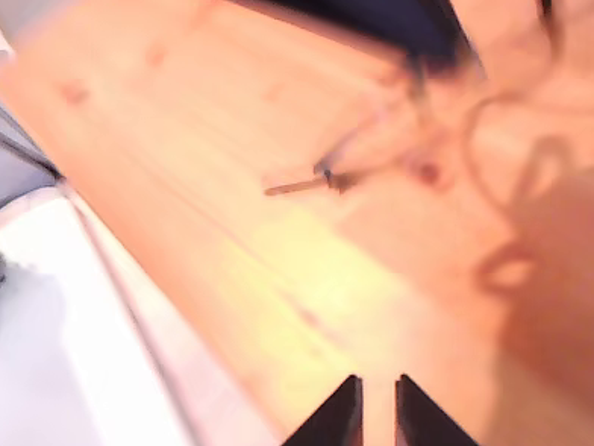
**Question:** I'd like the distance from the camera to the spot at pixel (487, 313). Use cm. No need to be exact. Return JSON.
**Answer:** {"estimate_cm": 29}

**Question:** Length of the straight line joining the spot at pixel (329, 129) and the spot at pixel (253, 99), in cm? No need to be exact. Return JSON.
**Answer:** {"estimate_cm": 9}

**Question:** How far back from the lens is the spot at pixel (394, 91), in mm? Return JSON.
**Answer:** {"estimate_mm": 419}

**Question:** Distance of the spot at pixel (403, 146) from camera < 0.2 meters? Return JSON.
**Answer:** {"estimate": false}

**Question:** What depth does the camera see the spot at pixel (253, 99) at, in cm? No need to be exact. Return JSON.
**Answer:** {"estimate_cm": 49}

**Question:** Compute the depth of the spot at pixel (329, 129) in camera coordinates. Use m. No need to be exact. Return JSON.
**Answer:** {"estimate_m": 0.43}

